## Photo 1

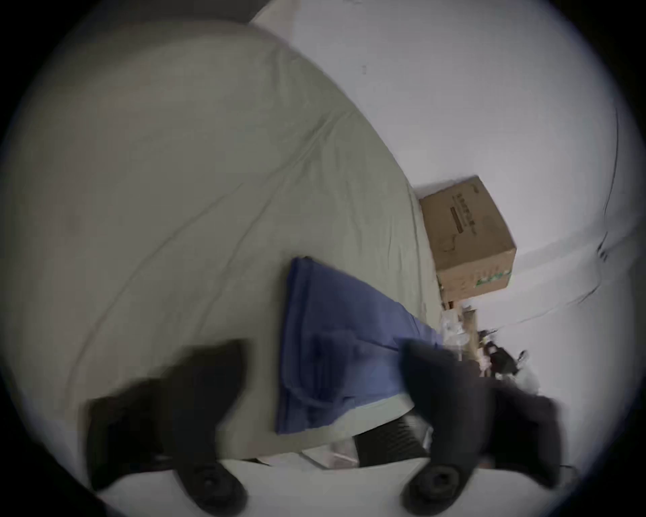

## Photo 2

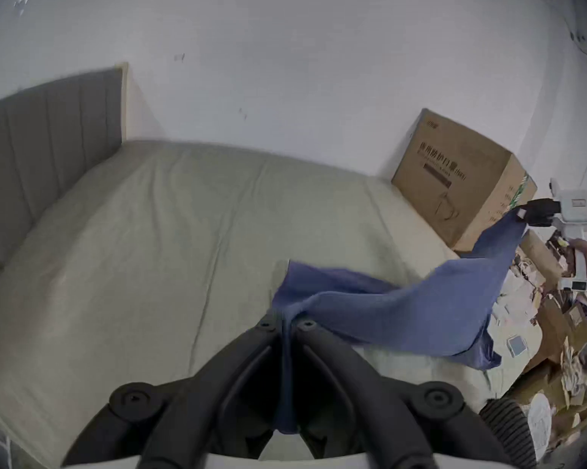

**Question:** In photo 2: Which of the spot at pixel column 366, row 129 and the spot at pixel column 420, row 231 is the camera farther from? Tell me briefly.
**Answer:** That's the spot at pixel column 366, row 129.

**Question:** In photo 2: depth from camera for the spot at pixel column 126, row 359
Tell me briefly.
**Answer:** I'd estimate 23.1 cm.

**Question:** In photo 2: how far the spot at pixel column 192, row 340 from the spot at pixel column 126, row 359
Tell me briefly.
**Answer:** Close to 11.8 cm.

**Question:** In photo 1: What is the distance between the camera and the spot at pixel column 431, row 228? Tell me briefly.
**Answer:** About 107.6 cm.

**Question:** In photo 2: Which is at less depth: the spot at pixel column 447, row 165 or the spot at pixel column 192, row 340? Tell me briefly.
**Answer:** Looks like the spot at pixel column 192, row 340.

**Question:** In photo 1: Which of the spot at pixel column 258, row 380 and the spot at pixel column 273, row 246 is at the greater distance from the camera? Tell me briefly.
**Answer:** The more distant is the spot at pixel column 273, row 246.

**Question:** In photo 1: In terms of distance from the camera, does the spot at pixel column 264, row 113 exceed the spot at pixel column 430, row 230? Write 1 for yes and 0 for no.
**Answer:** 0

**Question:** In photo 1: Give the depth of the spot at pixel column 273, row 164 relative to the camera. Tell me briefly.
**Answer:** It's about 20.1 cm away.

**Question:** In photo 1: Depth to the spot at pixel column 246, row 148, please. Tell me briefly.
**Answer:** Roughly 17.7 cm from the viewpoint.

